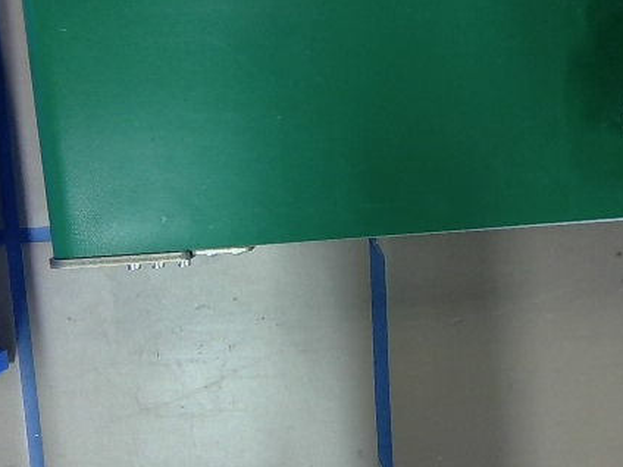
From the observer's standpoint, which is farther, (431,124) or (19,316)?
(19,316)

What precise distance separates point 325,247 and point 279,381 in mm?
98

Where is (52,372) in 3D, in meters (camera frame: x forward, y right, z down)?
(0.476, -0.178, 0.095)

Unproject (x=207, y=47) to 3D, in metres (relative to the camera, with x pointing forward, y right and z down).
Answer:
(0.383, -0.057, -0.103)

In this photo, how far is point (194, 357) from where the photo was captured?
47.2 cm

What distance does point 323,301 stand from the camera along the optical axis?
46.3 centimetres

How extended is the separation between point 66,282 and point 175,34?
0.188 meters

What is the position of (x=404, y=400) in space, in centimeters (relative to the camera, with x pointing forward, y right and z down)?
(47.1, 6.4, 11.5)

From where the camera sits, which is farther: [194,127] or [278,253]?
[278,253]

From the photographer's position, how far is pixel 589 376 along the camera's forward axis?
46.5cm

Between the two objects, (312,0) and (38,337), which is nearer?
(312,0)

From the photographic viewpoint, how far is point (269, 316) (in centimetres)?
46.6

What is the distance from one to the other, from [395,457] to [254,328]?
0.443ft

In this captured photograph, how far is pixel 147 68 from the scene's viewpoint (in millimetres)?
384

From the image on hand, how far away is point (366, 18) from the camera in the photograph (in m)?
0.380

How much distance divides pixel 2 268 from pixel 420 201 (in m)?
0.283

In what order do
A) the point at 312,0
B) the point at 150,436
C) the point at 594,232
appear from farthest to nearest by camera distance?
1. the point at 150,436
2. the point at 594,232
3. the point at 312,0

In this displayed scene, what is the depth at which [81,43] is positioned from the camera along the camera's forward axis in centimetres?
38.3

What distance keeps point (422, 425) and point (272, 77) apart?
0.258 meters

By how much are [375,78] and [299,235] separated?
3.84 inches

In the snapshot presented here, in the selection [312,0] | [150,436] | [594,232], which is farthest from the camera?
[150,436]

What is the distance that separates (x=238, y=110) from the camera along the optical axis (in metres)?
0.385

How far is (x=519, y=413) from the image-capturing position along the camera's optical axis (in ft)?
1.543
